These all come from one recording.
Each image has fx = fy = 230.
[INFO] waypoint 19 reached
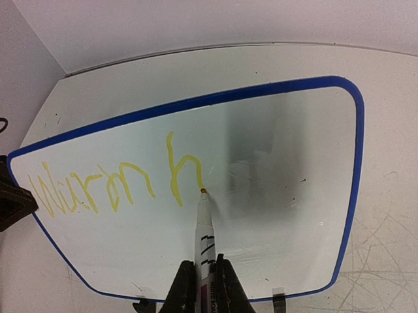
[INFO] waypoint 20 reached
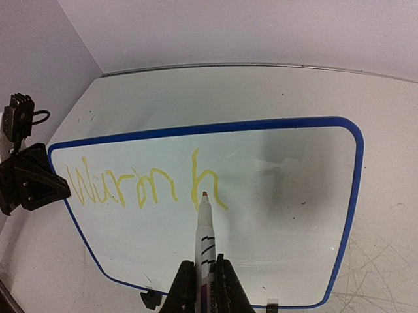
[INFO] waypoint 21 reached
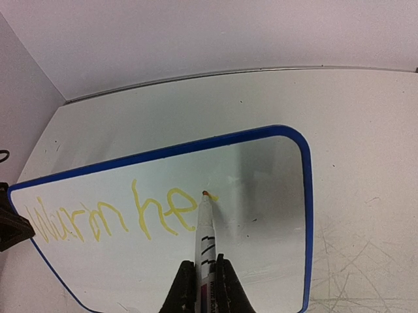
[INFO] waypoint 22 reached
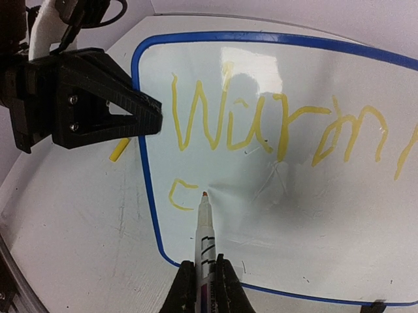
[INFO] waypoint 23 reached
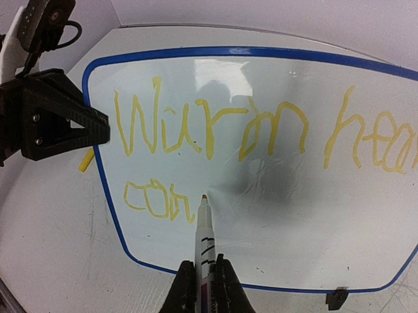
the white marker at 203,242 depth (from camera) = 105 millimeters
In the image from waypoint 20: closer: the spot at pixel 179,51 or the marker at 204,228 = the marker at 204,228
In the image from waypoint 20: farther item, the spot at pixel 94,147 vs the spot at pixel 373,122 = the spot at pixel 373,122
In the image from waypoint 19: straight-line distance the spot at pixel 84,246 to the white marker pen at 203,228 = 161 millimeters
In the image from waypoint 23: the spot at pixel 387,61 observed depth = 381 millimeters
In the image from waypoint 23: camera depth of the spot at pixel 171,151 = 155 millimeters
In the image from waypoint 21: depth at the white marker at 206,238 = 104 millimeters
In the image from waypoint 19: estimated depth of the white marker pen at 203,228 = 113 millimeters
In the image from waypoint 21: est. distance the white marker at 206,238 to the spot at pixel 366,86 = 474 millimeters
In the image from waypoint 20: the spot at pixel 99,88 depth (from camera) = 667 millimeters
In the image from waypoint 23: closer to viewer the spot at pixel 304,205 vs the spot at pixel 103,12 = the spot at pixel 304,205
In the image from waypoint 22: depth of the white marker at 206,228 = 107 millimeters
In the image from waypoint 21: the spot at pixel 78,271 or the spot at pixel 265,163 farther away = the spot at pixel 78,271
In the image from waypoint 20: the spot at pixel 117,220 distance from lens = 220 millimeters
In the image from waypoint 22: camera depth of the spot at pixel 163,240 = 203 millimeters
